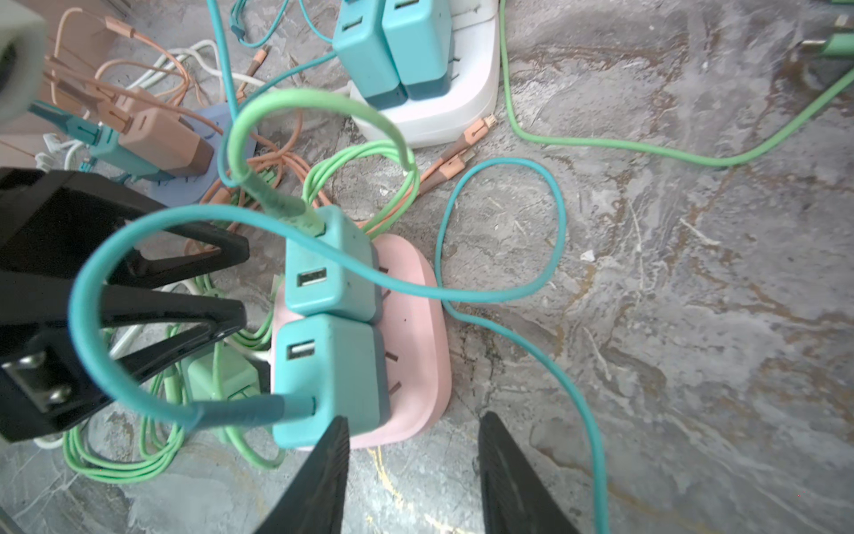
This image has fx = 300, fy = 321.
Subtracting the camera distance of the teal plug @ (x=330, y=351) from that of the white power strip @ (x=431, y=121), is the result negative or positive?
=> positive
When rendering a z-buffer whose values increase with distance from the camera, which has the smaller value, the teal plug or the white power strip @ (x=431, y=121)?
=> the teal plug
